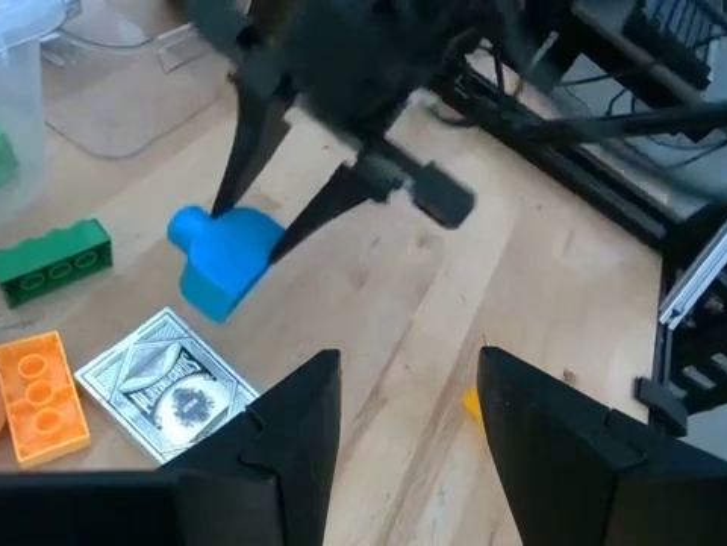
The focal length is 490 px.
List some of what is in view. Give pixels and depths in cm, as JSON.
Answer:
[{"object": "green studded brick", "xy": [53, 257], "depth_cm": 28.5}, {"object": "flat orange studded brick", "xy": [34, 393], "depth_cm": 25.1}]

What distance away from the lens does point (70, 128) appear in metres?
0.373

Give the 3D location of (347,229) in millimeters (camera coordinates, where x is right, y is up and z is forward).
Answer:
(-14, 37, 423)

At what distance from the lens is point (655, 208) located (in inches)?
23.71

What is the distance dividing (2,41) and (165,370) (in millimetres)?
178

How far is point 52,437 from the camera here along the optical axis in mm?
244

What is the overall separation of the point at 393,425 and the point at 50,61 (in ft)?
1.308

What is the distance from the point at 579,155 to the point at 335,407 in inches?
23.57

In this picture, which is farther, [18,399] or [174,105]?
[174,105]

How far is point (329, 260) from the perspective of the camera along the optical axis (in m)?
0.399

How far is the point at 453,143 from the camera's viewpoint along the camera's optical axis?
1.814 feet

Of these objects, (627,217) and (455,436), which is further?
(627,217)

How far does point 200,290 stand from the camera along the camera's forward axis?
264 millimetres

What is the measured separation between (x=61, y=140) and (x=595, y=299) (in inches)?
19.64

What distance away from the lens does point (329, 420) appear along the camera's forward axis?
87 millimetres

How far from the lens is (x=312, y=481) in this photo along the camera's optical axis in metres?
0.077

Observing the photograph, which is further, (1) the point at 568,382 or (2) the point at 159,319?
(1) the point at 568,382

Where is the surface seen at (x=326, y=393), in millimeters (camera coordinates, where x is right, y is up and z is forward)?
(-6, -21, 85)
